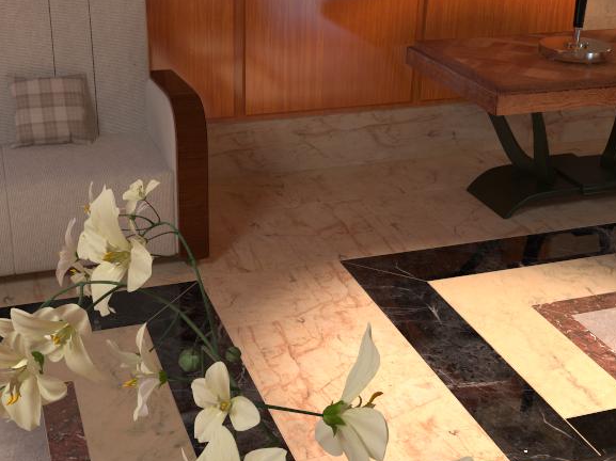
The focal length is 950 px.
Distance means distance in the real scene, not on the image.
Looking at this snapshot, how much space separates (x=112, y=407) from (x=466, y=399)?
0.95m

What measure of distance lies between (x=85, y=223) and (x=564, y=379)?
77.7 inches

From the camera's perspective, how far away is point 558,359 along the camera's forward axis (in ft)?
9.17

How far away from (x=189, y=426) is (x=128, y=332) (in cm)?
51

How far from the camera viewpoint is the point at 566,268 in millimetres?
3333

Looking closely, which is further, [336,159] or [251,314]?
[336,159]

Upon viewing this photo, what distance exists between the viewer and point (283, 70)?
3853 mm

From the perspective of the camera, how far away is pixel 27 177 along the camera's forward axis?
296 cm

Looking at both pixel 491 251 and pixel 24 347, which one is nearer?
pixel 24 347

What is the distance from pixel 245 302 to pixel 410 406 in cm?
72

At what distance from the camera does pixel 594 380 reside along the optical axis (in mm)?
2702

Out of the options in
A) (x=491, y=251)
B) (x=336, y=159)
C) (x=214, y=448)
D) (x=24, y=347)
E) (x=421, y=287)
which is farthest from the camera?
(x=336, y=159)

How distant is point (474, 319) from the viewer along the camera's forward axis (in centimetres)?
299

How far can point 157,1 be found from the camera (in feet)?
11.7

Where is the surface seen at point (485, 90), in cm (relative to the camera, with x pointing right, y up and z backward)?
(62, 49, -329)

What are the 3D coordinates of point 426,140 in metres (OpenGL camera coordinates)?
(0.54, 0.41, -4.28)

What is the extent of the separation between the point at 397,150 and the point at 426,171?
0.18 metres

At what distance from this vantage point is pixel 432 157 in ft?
14.1

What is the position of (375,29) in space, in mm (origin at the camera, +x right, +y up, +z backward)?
(281, 841, -3921)

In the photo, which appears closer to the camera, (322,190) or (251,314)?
(251,314)

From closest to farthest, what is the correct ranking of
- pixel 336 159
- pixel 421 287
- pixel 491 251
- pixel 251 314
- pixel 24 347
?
1. pixel 24 347
2. pixel 251 314
3. pixel 421 287
4. pixel 491 251
5. pixel 336 159

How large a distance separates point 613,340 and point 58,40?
6.73ft

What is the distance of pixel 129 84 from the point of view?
3.33m
